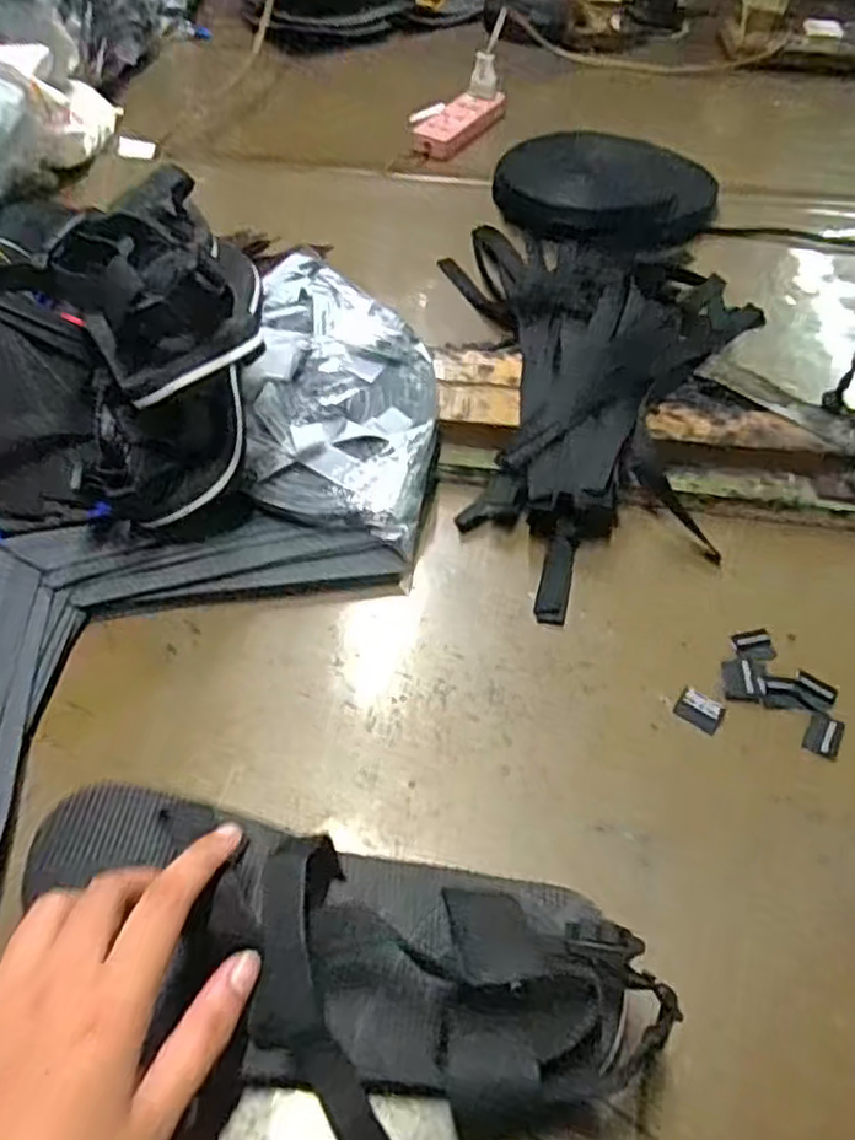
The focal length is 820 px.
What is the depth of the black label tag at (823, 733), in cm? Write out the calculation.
Edges: (831, 714), (816, 756)
Physical span ≈ 2.4 cm
Apparent span = √((831 − 816)² + (756 − 714)²) = 45 px
Depth = focal length × physical span / apparent span = 820 × 2.4 / 45 = 43.7 cm
